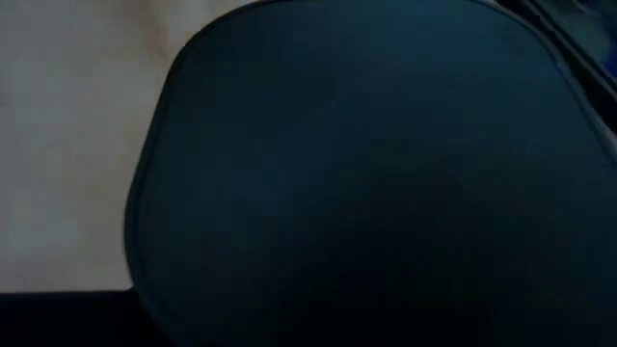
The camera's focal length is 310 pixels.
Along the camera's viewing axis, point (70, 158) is 233 millimeters out.
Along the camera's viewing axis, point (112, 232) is 211 millimeters out.
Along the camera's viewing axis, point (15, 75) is 262 millimeters out.
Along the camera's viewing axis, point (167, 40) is 291 millimeters out.
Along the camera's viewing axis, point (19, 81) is 260 millimeters out.
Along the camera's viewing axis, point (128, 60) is 278 millimeters out.
